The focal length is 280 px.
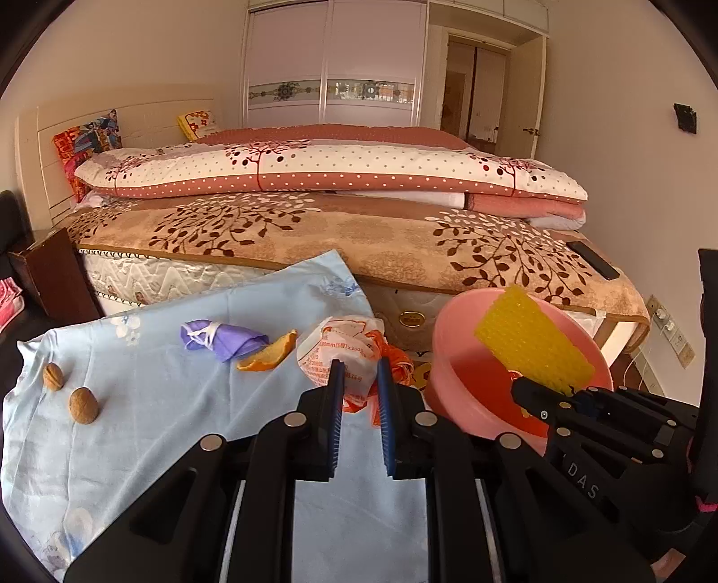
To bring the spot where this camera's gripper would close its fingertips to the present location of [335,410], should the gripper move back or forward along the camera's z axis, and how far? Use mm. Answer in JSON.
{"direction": "back", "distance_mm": 44}

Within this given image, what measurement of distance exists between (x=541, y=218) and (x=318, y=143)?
60.4 cm

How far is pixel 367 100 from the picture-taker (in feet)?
6.675

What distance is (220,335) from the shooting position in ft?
0.781

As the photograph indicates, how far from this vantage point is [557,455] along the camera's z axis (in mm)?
70

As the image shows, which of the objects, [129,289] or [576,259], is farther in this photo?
[129,289]

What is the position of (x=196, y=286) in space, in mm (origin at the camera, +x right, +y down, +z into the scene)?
(-341, -20, 506)

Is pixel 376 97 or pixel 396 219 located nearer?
pixel 396 219

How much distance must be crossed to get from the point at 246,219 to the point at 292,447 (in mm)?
521

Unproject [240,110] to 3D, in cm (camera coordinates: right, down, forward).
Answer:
(-118.9, -183.3, 210.0)

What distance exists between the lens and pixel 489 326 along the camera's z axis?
0.539 ft

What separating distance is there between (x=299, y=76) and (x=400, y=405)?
2.858 meters

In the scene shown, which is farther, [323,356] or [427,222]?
[427,222]

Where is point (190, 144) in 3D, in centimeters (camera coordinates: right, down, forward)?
(-94.5, -84.4, 115.8)

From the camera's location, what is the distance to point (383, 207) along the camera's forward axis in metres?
0.569

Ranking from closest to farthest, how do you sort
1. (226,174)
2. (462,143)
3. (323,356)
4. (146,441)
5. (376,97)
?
(323,356), (146,441), (226,174), (462,143), (376,97)

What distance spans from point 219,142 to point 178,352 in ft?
4.633

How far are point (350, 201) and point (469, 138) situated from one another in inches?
127.02

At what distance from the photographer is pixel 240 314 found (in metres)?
0.304

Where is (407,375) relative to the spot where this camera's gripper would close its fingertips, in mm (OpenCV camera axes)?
(24, 4, 1)

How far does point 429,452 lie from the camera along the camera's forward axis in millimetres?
68

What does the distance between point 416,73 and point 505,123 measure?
4.277 feet

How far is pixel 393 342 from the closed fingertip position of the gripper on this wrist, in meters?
0.394

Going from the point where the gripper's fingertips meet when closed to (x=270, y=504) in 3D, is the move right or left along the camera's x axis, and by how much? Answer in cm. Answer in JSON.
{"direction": "left", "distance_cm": 1.9}

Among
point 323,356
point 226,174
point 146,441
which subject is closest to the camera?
point 323,356

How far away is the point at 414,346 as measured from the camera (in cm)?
52.0

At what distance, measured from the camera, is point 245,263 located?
0.447m
